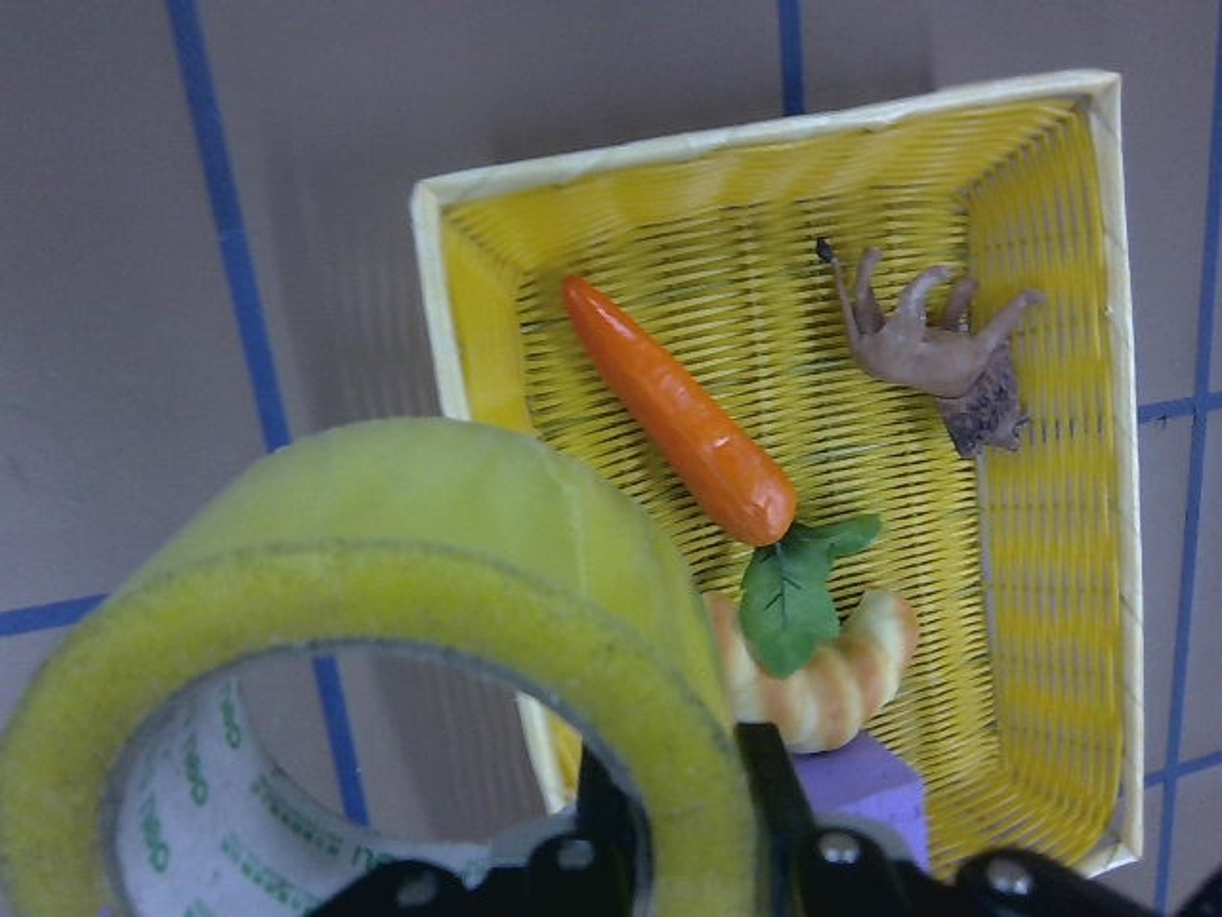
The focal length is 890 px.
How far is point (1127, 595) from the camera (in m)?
0.408
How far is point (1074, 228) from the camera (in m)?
0.374
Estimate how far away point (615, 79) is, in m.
0.358
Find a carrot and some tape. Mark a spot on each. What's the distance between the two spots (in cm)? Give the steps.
Carrot: at (736, 482), depth ~ 37.2 cm
Tape: at (455, 543), depth ~ 12.0 cm
Gap in the image plane ~ 7.2 cm
Depth gap = 37.2 - 12.0 = 25.2 cm
Distance = sqrt(gap in the image plane**2 + depth gap**2) = sqrt(7.2**2 + 25.2**2) = 26.2 cm
